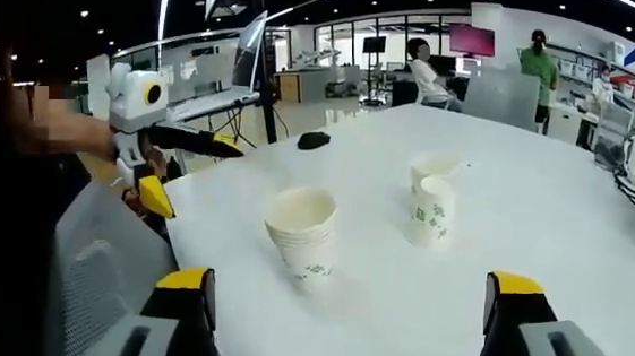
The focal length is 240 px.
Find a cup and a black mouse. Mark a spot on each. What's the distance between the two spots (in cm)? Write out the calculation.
Cup: pixel (300, 218), depth ≈ 25.4 cm
Black mouse: pixel (310, 140), depth ≈ 66.2 cm
Difference in the image plane ≈ 13.2 cm
Depth difference = 66.2 - 25.4 = 40.8 cm
Distance = sqrt(difference in the image plane^2 + depth difference^2) = sqrt(13.2^2 + 40.8^2) = 42.9 cm
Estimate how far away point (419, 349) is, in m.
0.172
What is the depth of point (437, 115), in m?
1.011
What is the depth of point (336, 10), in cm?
528.0
